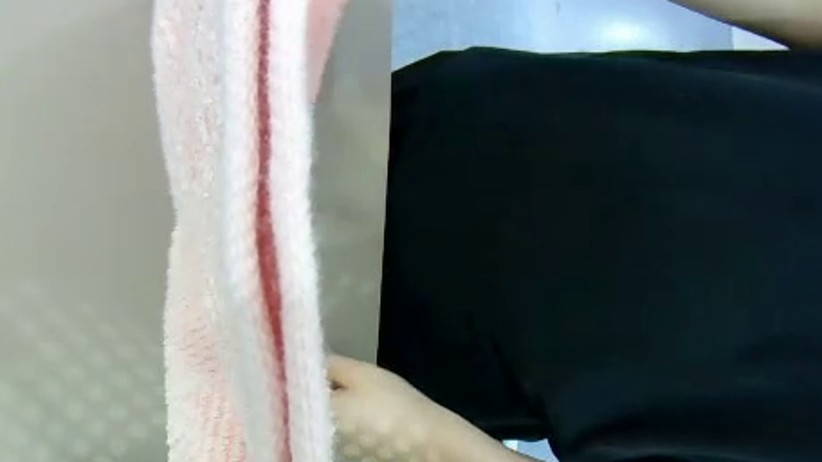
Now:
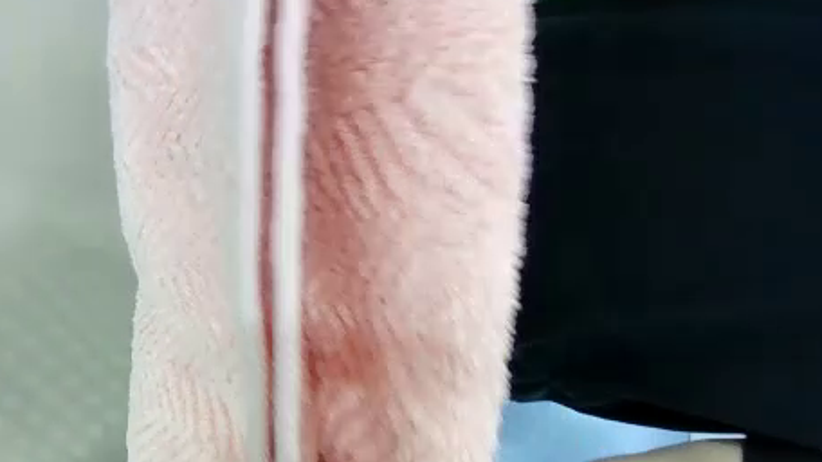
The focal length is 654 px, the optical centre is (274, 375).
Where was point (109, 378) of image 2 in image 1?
[133, 391]
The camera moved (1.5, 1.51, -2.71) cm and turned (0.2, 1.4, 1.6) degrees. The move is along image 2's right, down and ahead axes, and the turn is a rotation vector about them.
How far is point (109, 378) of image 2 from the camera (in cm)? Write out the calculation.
Match in image 1: (133, 391)
Lens distortion: small
Without the rotation = (133, 391) rotated by (-0.2, -1.4, -1.6) degrees = (117, 398)
Parallax in y = 398 - 378 = 20 px
Pixels from centre = 398 - 375 = 23 px
Depth = (focal length * move down - pixels from centre * move ahead) / parallax = (654 * 1.51 - 23 * (-2.71)) / 20 = (987.54 - (-62.33)) / 20 = 1049.87 / 20 = 52.5 cm
